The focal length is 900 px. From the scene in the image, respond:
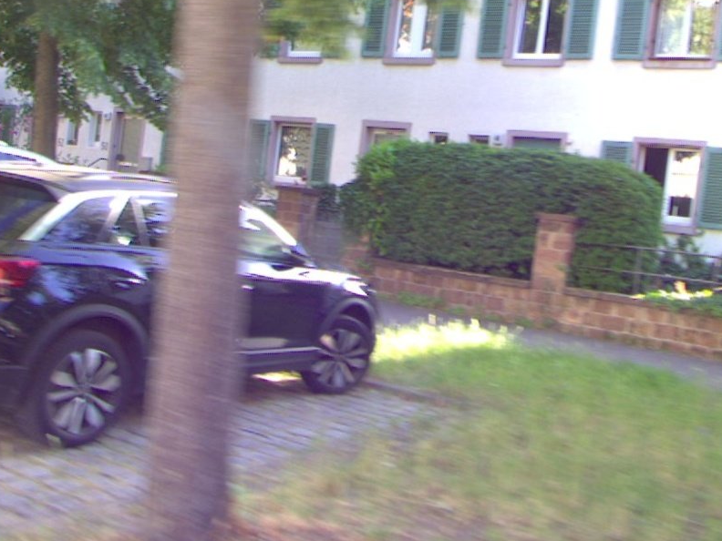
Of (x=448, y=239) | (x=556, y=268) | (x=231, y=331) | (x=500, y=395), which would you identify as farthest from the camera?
(x=448, y=239)

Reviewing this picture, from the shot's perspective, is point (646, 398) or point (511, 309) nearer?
point (646, 398)

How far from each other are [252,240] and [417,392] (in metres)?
4.90

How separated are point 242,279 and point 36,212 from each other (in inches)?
110

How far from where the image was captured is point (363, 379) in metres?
7.50

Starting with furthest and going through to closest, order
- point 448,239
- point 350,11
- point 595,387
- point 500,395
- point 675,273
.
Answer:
1. point 675,273
2. point 448,239
3. point 595,387
4. point 500,395
5. point 350,11

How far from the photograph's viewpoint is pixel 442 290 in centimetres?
1341

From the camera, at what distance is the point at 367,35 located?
407 centimetres

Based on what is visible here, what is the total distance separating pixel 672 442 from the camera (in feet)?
20.1

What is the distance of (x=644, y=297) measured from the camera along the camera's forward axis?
11.6 meters

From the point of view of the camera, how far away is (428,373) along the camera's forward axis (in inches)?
327

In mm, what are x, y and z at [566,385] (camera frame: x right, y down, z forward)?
(1813, 973, 7815)

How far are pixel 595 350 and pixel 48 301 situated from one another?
7376 millimetres

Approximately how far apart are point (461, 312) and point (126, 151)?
13716 mm

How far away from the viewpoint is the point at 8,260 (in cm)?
494

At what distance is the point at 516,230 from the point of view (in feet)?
41.9

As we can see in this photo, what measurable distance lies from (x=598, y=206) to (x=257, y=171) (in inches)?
393

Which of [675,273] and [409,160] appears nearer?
[409,160]

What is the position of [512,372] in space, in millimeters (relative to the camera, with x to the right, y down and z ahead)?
(1428, 918, 8339)

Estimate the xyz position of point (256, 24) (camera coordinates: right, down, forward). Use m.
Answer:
(-0.32, -0.74, 2.83)

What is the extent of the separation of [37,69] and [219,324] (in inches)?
443

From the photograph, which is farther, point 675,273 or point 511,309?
point 675,273

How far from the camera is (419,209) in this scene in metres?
13.7
